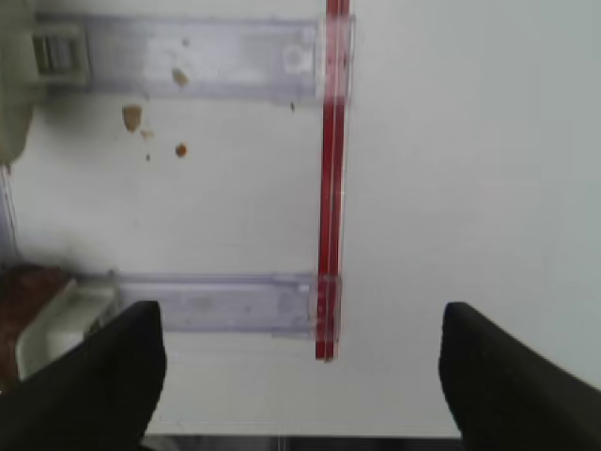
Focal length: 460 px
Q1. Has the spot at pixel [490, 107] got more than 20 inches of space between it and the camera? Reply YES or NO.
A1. NO

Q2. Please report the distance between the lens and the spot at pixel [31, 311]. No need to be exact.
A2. approx. 7 inches

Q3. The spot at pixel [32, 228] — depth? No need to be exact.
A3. approx. 9 inches

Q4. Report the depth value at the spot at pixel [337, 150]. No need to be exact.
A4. approx. 9 inches

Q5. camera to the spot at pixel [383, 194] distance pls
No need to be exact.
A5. approx. 9 inches

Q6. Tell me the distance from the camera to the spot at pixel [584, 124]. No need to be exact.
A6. approx. 9 inches

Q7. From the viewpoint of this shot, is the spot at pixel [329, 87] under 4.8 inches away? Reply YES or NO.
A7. NO

